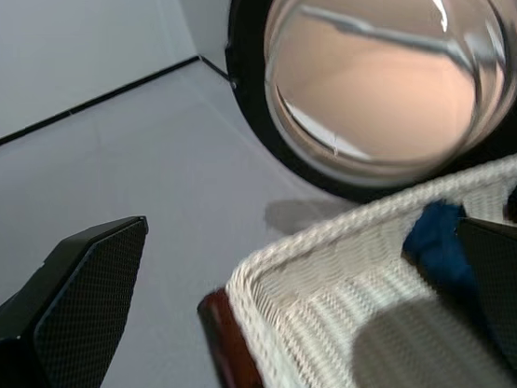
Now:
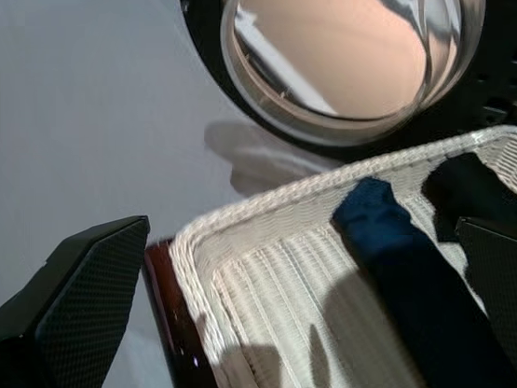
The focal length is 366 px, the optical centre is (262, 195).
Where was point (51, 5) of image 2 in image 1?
[129, 127]
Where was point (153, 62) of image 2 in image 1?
[213, 159]
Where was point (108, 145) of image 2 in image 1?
[175, 234]
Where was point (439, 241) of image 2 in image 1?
out of view
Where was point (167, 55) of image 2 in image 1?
[226, 151]
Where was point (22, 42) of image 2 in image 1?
[105, 159]
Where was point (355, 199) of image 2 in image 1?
[424, 224]
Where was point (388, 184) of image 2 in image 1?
[460, 205]
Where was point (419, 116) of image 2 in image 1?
[481, 142]
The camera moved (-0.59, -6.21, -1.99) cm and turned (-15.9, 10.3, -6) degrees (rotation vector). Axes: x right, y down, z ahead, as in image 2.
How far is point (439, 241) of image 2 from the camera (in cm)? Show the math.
In image 1: out of view, so can't triangulate
Depth ≈ 41.1 cm
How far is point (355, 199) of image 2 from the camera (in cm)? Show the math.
In image 1: (424, 224)
Lens distortion: small
Without the rotation = (424, 224) rotated by (15.9, -10.3, 6) degrees = (353, 135)
Shift in y = 135 - 199 = -64 px
Pixels from centre = 135 - 195 = -60 px
Depth = (focal length · move down - pixels from centre · move ahead) / shift = (366 · (-6.21) - (-60) · (-1.99)) / (-64) = (-2272.86 - 119.4) / (-64) = -2392.26 / (-64) = 37.4 cm
